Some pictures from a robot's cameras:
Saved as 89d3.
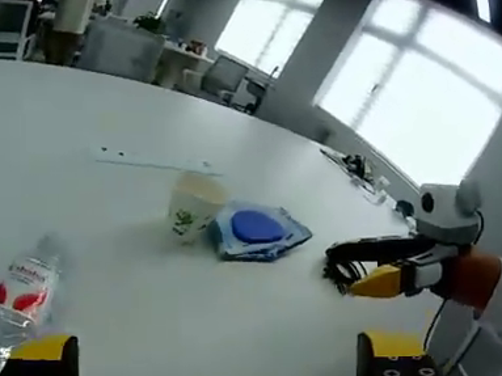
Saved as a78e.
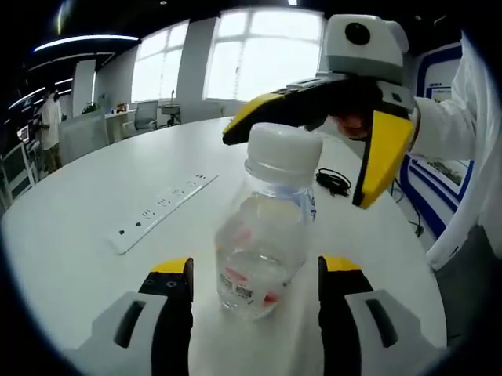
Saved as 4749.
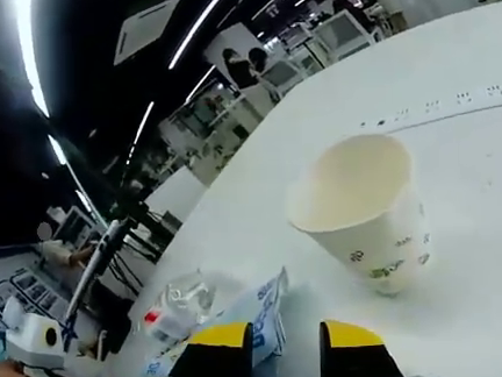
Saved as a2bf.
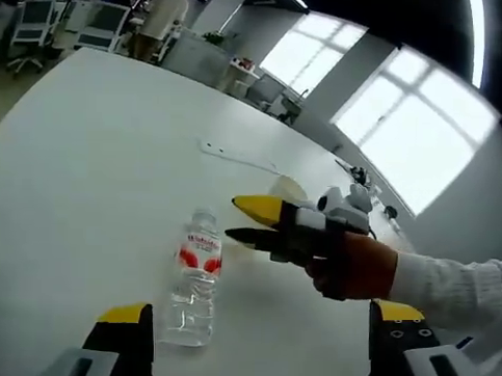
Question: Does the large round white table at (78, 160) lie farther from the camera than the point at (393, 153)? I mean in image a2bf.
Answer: no

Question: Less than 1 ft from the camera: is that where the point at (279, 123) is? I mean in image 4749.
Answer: no

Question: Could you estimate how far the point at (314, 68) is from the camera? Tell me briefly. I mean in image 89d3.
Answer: Looks like 9 ft.

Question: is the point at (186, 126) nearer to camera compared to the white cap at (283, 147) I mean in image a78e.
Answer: no

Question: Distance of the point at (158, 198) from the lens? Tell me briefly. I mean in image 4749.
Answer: About 7 ft.

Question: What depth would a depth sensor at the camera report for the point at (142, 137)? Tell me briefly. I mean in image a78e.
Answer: Maybe 2 ft.

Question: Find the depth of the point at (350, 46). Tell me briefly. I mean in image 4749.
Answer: Depth: 6 ft.

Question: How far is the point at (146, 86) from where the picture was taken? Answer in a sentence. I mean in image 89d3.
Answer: The depth is 3 ft.

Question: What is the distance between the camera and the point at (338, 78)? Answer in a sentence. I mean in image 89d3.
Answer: It's roughly 9 ft from the lens.

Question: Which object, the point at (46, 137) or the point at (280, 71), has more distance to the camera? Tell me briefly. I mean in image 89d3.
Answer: The point at (280, 71).

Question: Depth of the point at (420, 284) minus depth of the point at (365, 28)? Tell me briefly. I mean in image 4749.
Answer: -5 ft, approximately.

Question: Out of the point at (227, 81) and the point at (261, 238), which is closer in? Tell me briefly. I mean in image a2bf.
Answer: Closer: the point at (261, 238)

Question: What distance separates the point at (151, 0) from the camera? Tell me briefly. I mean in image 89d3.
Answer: 15 ft.

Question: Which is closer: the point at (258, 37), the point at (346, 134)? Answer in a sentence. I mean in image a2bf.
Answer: I'd say the point at (346, 134).

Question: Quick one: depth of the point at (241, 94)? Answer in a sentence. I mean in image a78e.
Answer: It's roughly 7 ft from the lens.

